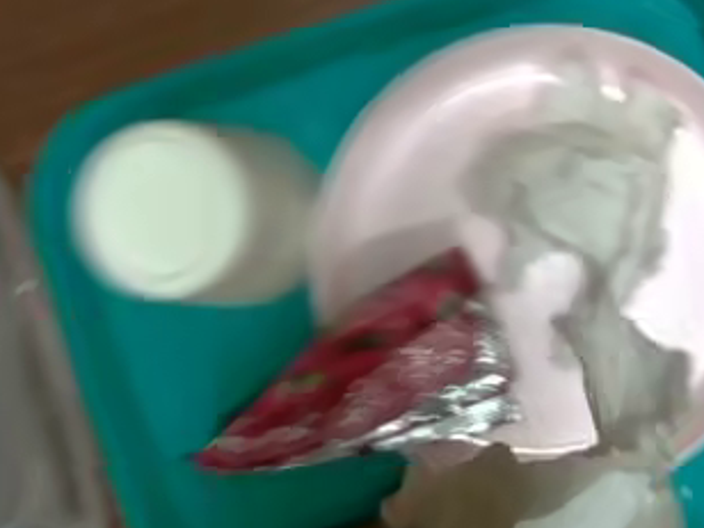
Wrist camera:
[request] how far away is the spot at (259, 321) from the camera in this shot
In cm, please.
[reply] 32.5 cm.
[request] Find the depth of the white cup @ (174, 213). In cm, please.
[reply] 24.1 cm.
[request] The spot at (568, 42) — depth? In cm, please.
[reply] 28.1 cm.
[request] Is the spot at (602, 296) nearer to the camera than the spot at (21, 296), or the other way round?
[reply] The spot at (602, 296).
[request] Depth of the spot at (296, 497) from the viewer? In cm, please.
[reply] 32.5 cm.
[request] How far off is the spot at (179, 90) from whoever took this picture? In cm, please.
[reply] 31.8 cm.
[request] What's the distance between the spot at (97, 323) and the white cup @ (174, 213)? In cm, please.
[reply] 11.2 cm.
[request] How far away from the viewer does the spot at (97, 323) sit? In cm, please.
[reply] 33.1 cm.
